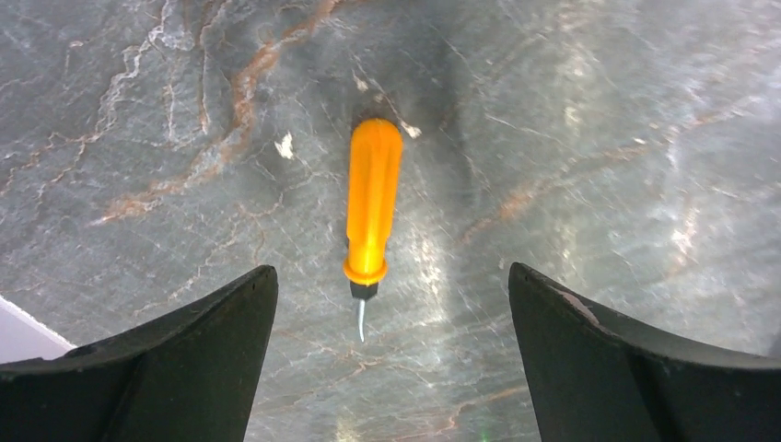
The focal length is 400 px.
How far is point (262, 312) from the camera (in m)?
0.13
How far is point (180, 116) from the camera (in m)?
0.14
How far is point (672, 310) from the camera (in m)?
0.22
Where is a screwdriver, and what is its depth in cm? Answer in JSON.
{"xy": [375, 143], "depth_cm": 13.4}
